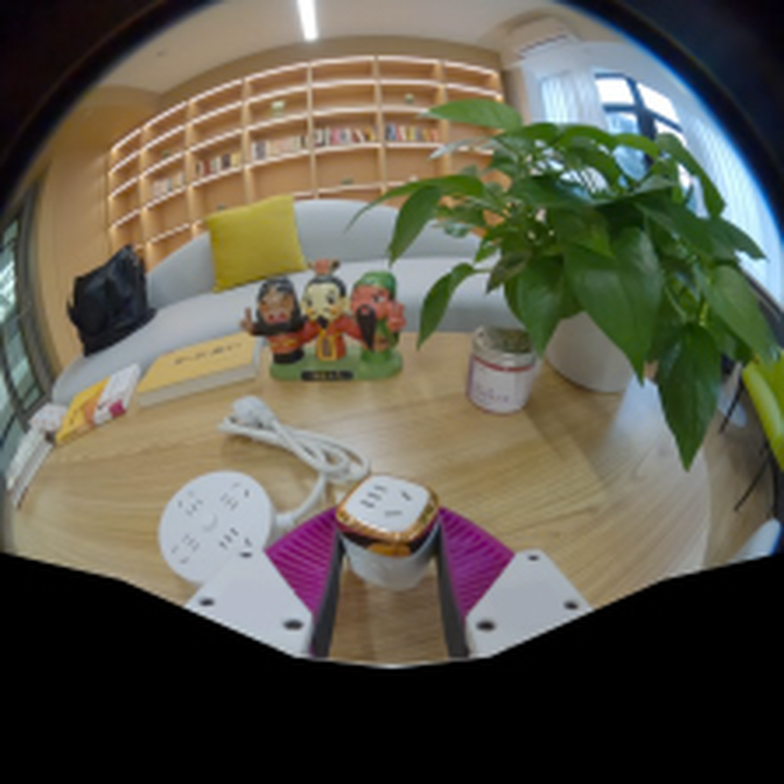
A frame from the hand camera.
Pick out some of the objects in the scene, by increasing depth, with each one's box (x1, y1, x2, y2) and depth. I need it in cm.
- round white power strip: [158, 472, 276, 584]; 17.5 cm
- glass jar: [466, 326, 536, 413]; 27.0 cm
- colorful cartoon figurine: [350, 270, 406, 364]; 33.0 cm
- colorful cartoon figurine: [301, 259, 371, 360]; 33.6 cm
- colorful cartoon figurine: [242, 276, 304, 364]; 34.3 cm
- yellow book: [136, 332, 259, 406]; 38.2 cm
- yellow pillow: [206, 196, 308, 290]; 101.2 cm
- light gray sofa: [52, 200, 514, 406]; 104.0 cm

